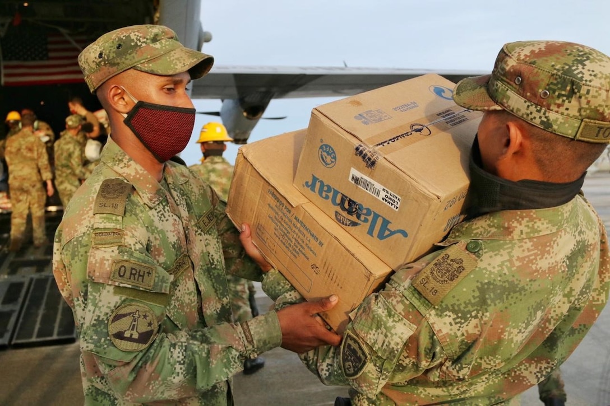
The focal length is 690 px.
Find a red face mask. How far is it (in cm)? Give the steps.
Location: (161, 127)
Edges: (128, 113), (189, 139)
Span in pixels = √((189 − 128)² + (139 − 113)²) = 66 px
Physical span ≈ 12.5 cm
Distance = focal length × physical span ÷ span in pixels = 690 × 12.5 ÷ 66 = 130.7 cm
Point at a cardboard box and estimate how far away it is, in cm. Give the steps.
Location: (300, 228)
Edges: (240, 148), (357, 303)
Span in pixels = √((357 − 240)² + (303 − 148)²) = 194 px
Physical span ≈ 35.5 cm
Distance = focal length × physical span ÷ span in pixels = 690 × 35.5 ÷ 194 = 126.3 cm
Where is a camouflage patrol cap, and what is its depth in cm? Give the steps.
Location: (140, 55)
Edges: (78, 57), (211, 56)
Span in pixels = √((211 − 78)² + (57 − 56)²) = 133 px
Physical span ≈ 24.1 cm
Distance = focal length × physical span ÷ span in pixels = 690 × 24.1 ÷ 133 = 125.0 cm
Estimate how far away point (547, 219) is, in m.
1.076
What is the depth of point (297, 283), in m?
1.269
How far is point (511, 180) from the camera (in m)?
1.080
